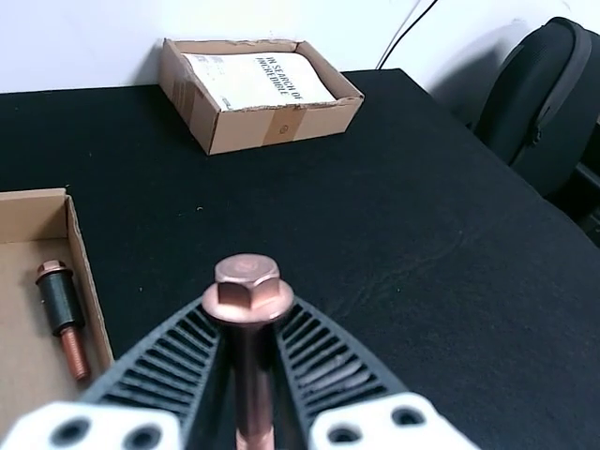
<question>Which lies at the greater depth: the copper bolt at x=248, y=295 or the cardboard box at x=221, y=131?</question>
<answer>the cardboard box</answer>
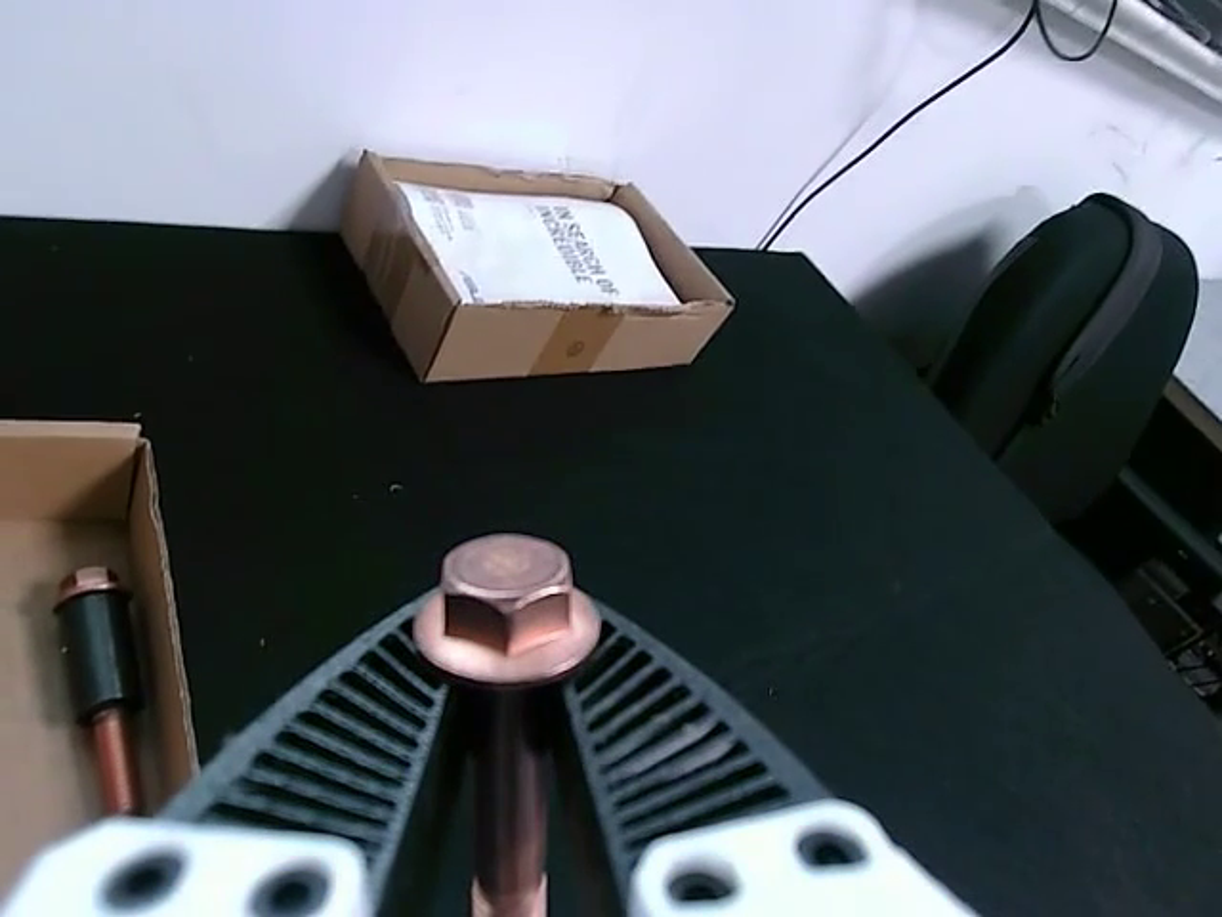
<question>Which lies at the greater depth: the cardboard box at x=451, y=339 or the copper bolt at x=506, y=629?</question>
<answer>the cardboard box</answer>
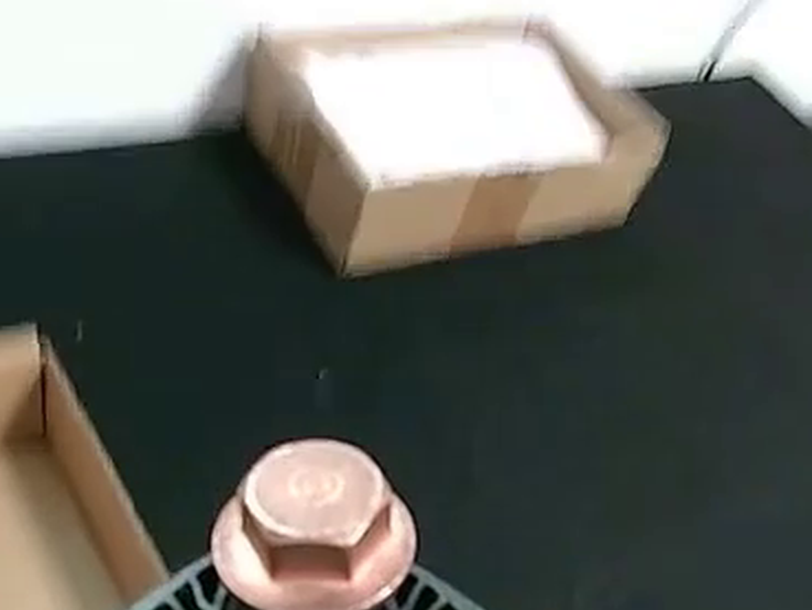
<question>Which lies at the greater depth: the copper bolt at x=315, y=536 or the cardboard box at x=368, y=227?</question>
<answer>the cardboard box</answer>
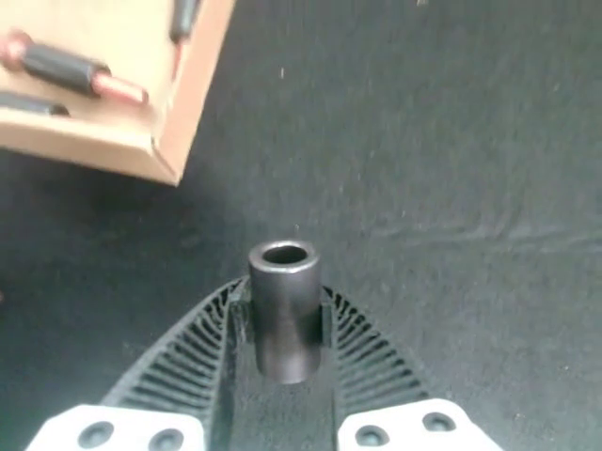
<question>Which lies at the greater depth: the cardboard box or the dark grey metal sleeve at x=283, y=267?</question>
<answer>the cardboard box</answer>
